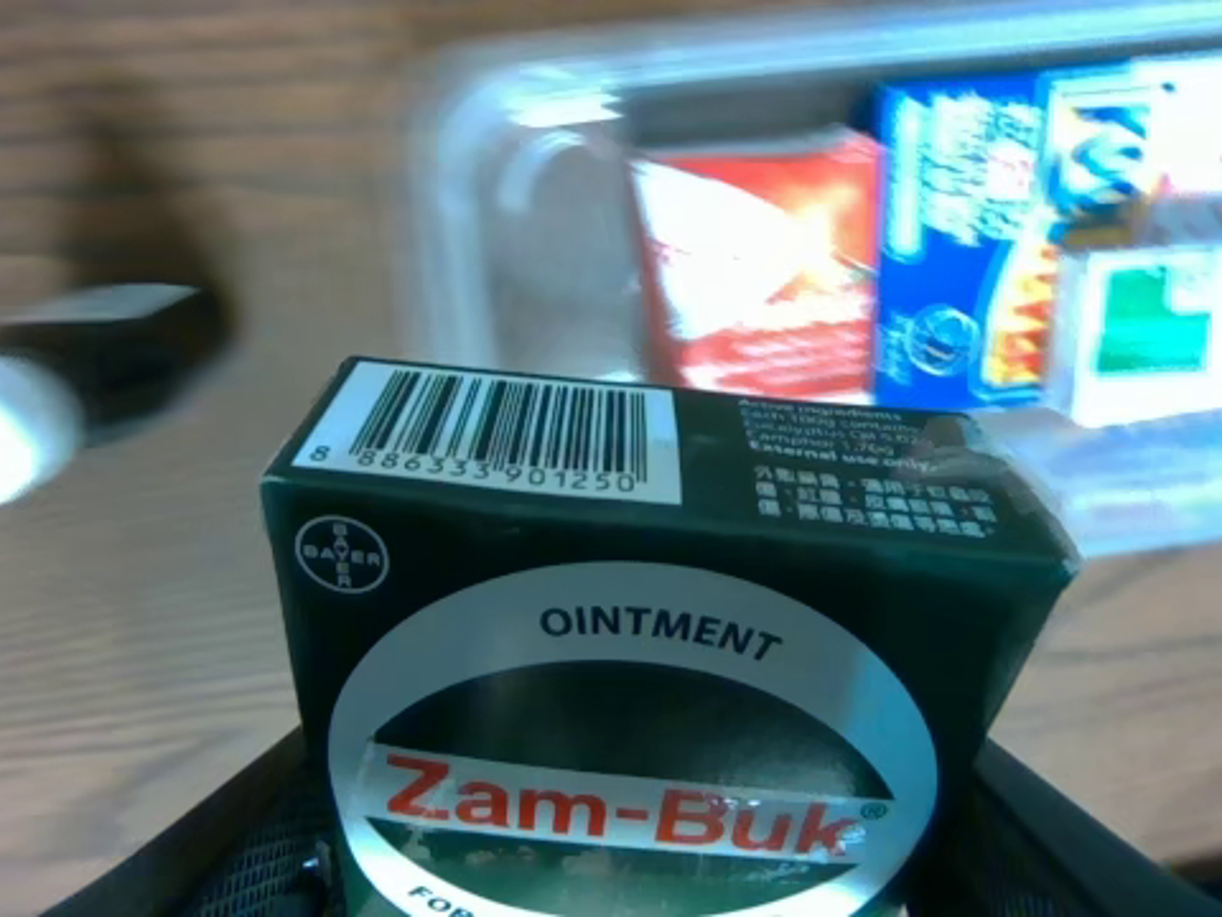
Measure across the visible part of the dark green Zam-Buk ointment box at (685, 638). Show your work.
True size ~ 5.9 cm
Opposite edges: (288, 638), (1034, 638)
Size in the image = 1034 - 288 = 746 px
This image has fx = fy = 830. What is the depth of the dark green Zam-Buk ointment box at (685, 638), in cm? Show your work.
Distance = focal length * true size / size in the image = 830 * 5.9 / 746 = 6.6 cm
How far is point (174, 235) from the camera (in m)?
0.261
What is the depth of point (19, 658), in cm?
30.8
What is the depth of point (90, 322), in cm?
21.2
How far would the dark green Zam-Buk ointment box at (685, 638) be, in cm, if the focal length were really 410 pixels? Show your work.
Distance = focal length * true size / size in the image = 410 * 5.9 / 746 = 3.2 cm
